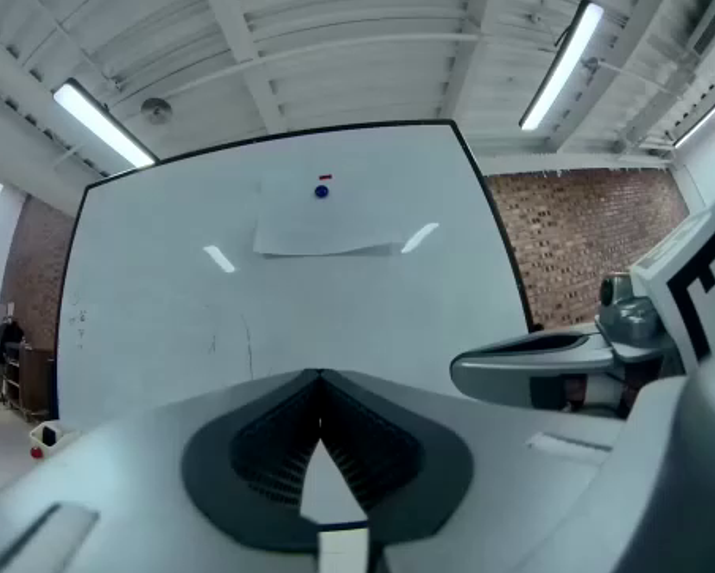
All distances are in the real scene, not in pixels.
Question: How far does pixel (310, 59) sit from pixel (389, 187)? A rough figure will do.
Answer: Estimated: 58 in.

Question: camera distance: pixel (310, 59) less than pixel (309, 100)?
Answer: yes

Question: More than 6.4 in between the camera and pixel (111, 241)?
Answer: yes

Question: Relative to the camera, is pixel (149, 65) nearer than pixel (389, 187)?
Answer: no

